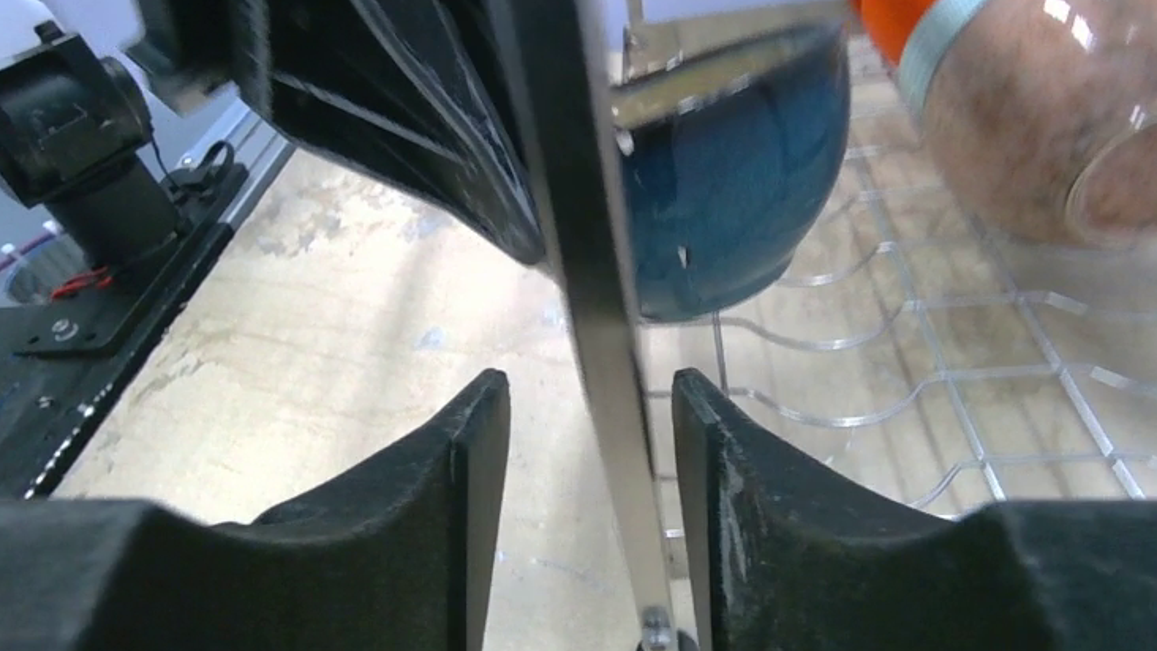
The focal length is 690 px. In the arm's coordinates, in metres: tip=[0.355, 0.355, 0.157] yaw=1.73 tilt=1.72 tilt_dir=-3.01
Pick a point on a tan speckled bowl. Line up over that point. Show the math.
Tan speckled bowl: pixel (1080, 97)
Going straight down, the gripper lands at: (657, 646)
Offset right in the picture ≈ 0.165 m
Offset up in the picture ≈ 0.116 m
Picture right, in the arm's axes = (cos(yaw), sin(yaw)) = (cos(1.73), sin(1.73)) = (-0.159, 0.987)
Picture up, in the arm's axes = (-sin(yaw), cos(yaw)) = (-0.987, -0.159)
Move = offset right × picture right + offset up × picture up = 0.165 × (-0.159, 0.987) + 0.116 × (-0.987, -0.159) = (-0.141, 0.144) m
Target = tip + move = (0.355, 0.355) + (-0.141, 0.144) = (0.214, 0.499) m
Distance to move = √((-0.141)² + 0.144²) = 0.202 m
Already lined up (within 0.02 m)? 0.202 ≥ 0.02, so no
